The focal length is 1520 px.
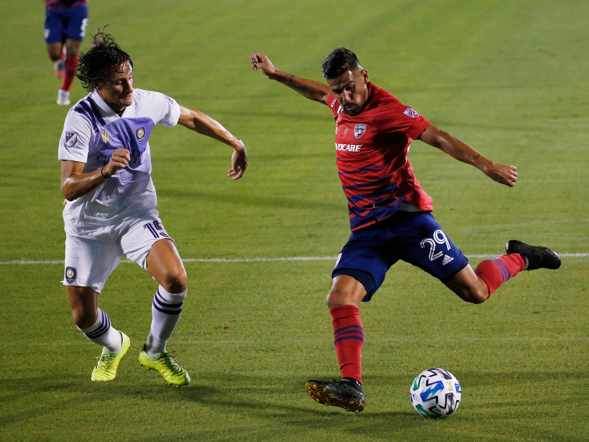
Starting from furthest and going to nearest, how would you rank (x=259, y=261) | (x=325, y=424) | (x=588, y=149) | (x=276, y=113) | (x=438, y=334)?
(x=276, y=113), (x=588, y=149), (x=259, y=261), (x=438, y=334), (x=325, y=424)

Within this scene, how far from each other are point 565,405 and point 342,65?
2.44 m

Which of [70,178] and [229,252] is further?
[229,252]

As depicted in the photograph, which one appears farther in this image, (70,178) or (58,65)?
(58,65)

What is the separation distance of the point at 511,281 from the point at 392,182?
14.7 ft

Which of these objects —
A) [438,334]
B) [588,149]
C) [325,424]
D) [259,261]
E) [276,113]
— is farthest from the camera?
[276,113]

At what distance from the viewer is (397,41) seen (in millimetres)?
36876

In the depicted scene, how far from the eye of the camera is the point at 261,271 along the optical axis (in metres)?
14.3

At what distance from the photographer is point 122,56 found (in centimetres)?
934

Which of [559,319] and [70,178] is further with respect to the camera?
[559,319]

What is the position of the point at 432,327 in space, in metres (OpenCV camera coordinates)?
(1.06, 0.81, 11.66)

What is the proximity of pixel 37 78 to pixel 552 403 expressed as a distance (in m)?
24.6

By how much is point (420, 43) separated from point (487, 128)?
39.7 ft

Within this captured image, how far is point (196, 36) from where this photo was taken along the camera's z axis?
38811 mm

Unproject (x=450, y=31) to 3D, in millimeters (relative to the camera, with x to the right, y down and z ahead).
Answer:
(3913, -4739, 38096)

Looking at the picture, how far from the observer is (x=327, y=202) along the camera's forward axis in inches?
733

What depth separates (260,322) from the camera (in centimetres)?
1200

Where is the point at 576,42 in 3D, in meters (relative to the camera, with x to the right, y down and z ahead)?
(6.70, -4.25, 36.10)

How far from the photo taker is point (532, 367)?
33.4 ft

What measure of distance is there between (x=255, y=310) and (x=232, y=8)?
3281 cm

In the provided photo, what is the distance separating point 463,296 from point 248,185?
34.1 ft

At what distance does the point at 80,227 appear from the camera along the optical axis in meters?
9.81

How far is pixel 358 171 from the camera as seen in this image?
9.52 m
